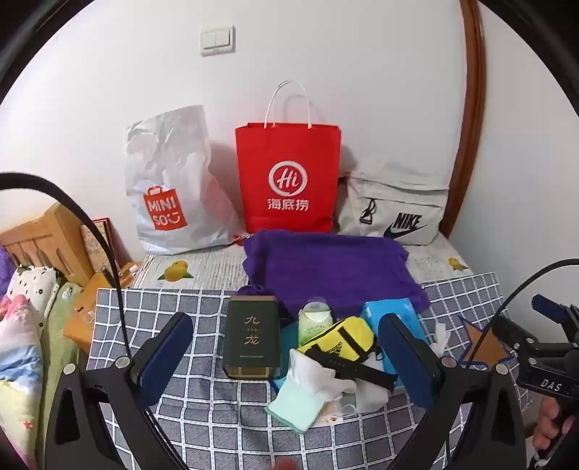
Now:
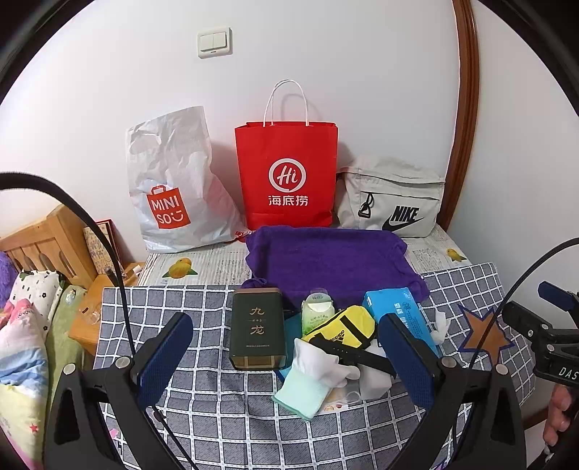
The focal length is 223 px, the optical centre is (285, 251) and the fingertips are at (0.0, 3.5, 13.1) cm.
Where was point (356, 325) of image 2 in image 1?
[354, 337]
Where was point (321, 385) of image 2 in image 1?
[316, 398]
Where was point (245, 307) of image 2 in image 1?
[240, 315]
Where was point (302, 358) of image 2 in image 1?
[297, 370]
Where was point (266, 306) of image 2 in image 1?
[262, 315]
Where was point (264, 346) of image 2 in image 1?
[258, 357]
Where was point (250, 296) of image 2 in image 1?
[245, 304]
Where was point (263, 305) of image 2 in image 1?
[258, 314]
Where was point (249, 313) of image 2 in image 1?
[244, 322]
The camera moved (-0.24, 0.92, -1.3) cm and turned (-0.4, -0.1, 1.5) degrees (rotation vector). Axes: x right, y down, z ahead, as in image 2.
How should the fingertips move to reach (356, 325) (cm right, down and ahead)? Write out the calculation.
Match in image 1: (354, 337)
Lens distortion: small
Corrected for the turn = (354, 337) rotated by (0.4, 0.1, -1.5) degrees = (356, 333)
Disparity in y = 333 − 325 = 8 px, too small to triangulate
Estimated depth ≈ 30.4 cm
Right of the camera ≈ 10.5 cm
Down from the camera ≈ 10.9 cm
From the fingertips = (right, down, depth) − fingertips = (10.5, 10.9, 30.4) − (0.0, 3.5, 13.1) = (10.5, 7.4, 17.3) cm
Between the fingers? no
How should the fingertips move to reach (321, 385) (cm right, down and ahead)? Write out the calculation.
Match in image 1: (316, 398)
Lens distortion: too large to triangulate
Estimated depth ≈ 24.0 cm
Right of the camera ≈ 4.5 cm
Down from the camera ≈ 16.8 cm
From the fingertips = (right, down, depth) − fingertips = (4.5, 16.8, 24.0) − (0.0, 3.5, 13.1) = (4.5, 13.3, 10.9) cm
Between the fingers? no
